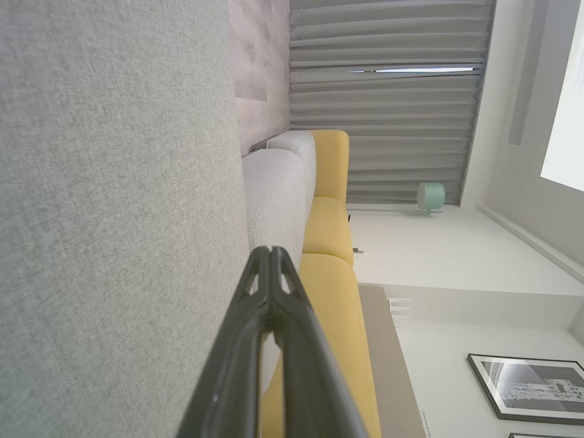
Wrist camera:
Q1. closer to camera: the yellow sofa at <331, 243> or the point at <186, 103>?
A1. point at <186, 103>

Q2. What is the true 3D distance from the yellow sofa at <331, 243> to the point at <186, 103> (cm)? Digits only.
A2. 174.3

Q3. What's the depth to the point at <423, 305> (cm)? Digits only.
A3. 207.7

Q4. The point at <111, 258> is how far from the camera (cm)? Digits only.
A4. 13.5

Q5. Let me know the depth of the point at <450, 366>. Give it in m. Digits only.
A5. 1.738

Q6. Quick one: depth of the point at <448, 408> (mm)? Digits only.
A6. 1477

